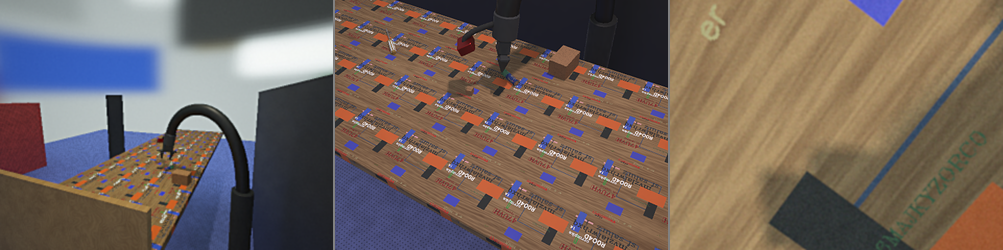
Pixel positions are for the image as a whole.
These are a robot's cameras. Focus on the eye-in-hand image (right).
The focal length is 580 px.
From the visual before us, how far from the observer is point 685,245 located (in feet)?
0.52

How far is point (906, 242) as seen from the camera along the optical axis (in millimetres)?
143

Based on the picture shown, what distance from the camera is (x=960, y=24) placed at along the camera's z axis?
12.5 cm

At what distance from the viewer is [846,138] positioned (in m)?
0.14

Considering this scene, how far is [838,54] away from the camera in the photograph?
13.3cm
